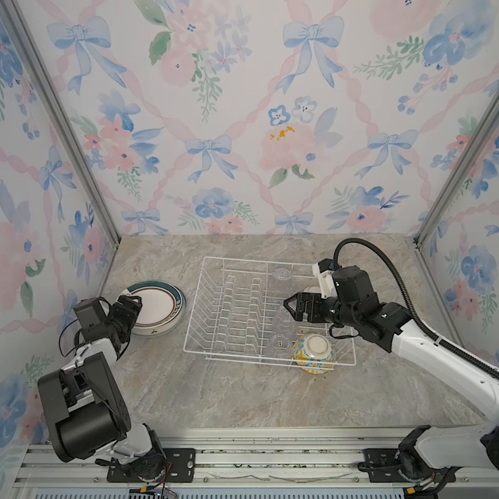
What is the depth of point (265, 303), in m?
1.021
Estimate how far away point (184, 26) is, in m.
0.748
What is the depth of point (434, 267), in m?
1.183
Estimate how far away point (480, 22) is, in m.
0.732
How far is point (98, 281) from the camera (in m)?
1.158
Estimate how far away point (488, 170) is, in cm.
91.4
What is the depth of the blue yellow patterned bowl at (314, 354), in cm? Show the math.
Real size ≈ 11.3 cm
Edges: (314, 332), (314, 375)
Size in pixels = 375 - 332 = 43 px
Focal length ≈ 320 px
Distance = focal length × real size / size in pixels = 320 × 11.3 / 43 = 84.1 cm
